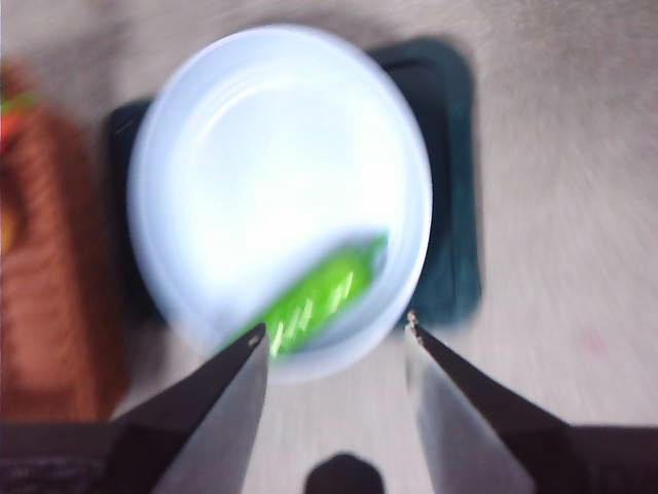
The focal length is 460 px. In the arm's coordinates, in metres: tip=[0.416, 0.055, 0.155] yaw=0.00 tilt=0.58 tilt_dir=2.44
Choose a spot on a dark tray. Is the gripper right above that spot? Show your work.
Dark tray: pixel (428, 71)
Where the gripper would land: (445, 291)
Gap right in the picture ≈ -0.006 m
Gap up in the picture ≈ 0.115 m
Picture right, in the arm's axes = (cos(yaw), sin(yaw)) = (cos(0.00), sin(0.00)) = (1.000, 0.000)
Picture up, in the arm's axes = (-sin(yaw), cos(yaw)) = (0.000, 1.000)
Move = gap right * picture right + gap up * picture up = -0.006 * (1.000, 0.000) + 0.115 * (0.000, 1.000) = (-0.006, 0.115) m
Goal = tip + move = (0.416, 0.055) + (-0.006, 0.115) = (0.410, 0.170) m
Distance to move = sqrt((-0.006)^2 + 0.115^2) = 0.115 m
Lined up (within 0.02 m)? 0.115 >= 0.02, so no
